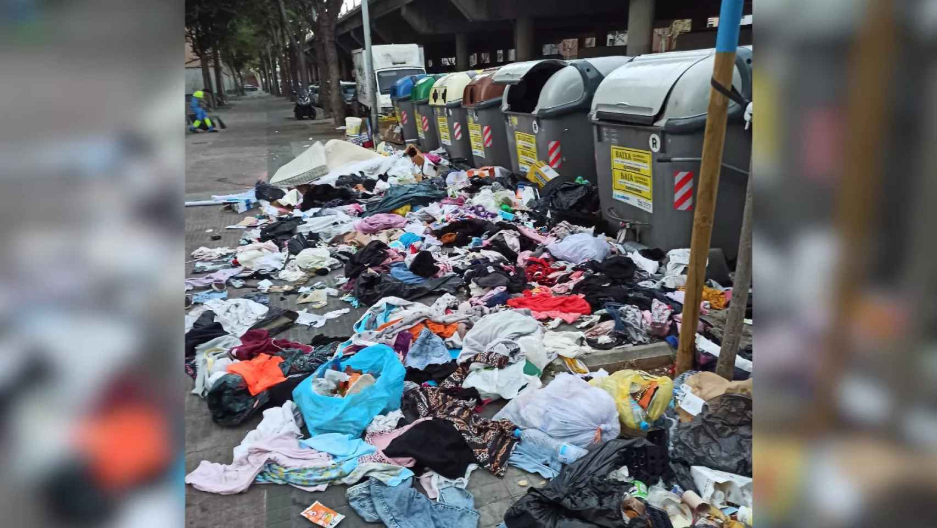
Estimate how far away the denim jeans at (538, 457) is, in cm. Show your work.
Opposite edges: (512, 449), (561, 468)
True size ≈ 27.8 cm
Size in pixels = √((561 - 512)² + (468 - 449)²) = 53 px
Focal length ≈ 630 px
Distance = focal length · true size / size in pixels = 630 · 27.8 / 53 = 330.5 cm
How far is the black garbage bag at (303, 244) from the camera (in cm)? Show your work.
Opposite edges: (287, 249), (319, 236)
True size ≈ 41.5 cm
Size in pixels = √((319 - 287)² + (249 - 236)²) = 35 px
Distance = focal length · true size / size in pixels = 630 · 41.5 / 35 = 747.0 cm
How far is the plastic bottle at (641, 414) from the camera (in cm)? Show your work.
Opposite edges: (636, 400), (642, 430)
True size ≈ 16.9 cm
Size in pixels = √((642 - 636)² + (430 - 400)²) = 31 px
Distance = focal length · true size / size in pixels = 630 · 16.9 / 31 = 343.5 cm
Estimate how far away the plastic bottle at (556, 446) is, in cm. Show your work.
Opposite edges: (517, 429), (583, 455)
True size ≈ 38.3 cm
Size in pixels = √((583 - 517)² + (455 - 429)²) = 71 px
Distance = focal length · true size / size in pixels = 630 · 38.3 / 71 = 339.8 cm
